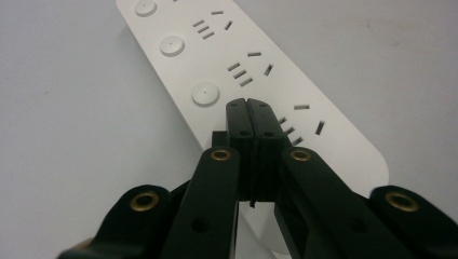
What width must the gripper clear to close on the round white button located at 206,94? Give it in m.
0.015m
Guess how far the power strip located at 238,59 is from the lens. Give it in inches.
5.3in
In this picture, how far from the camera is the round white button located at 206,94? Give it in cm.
12.6cm
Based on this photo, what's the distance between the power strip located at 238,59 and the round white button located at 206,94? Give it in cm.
2.8cm
